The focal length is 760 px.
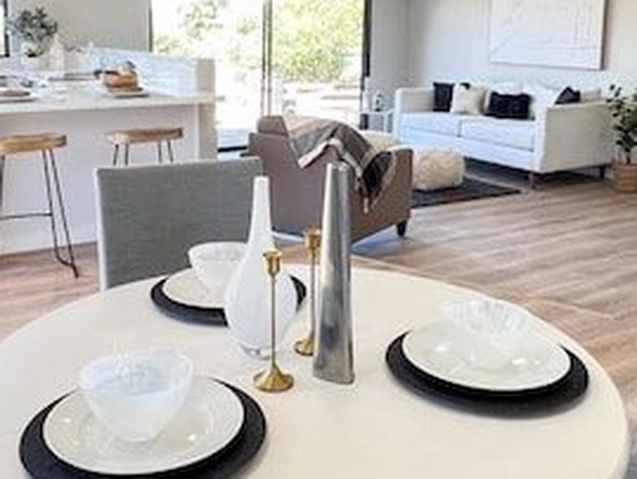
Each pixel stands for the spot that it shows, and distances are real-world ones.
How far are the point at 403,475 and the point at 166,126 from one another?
3.88 meters

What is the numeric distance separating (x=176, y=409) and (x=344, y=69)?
8.25m

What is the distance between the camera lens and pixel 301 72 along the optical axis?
8631mm

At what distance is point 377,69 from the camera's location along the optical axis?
9123 mm

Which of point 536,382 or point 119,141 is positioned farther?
point 119,141

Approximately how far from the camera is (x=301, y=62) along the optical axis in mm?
8615

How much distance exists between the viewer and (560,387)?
4.09 feet

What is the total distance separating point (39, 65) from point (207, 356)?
4728mm

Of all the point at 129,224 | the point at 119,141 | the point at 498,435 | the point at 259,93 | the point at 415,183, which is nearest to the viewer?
the point at 498,435

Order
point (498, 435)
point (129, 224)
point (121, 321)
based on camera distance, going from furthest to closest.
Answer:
point (129, 224)
point (121, 321)
point (498, 435)

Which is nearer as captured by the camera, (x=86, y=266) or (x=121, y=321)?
(x=121, y=321)

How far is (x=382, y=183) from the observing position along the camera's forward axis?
4434 mm

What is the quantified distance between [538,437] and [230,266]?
0.62 m

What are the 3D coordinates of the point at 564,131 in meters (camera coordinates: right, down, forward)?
(2.06, -0.93, 6.34)

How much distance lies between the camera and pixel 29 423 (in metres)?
1.12

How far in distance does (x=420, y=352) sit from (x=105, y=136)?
11.8 feet

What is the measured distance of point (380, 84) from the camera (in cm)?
913

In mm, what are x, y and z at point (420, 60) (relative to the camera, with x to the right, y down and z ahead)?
(1241, -2209, 9080)

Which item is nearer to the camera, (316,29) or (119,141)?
(119,141)

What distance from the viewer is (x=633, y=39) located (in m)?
6.62

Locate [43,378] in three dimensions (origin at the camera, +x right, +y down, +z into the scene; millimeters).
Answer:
(-445, 216, 1261)

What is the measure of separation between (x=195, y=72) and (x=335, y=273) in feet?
11.6

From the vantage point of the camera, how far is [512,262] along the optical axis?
4.42 meters
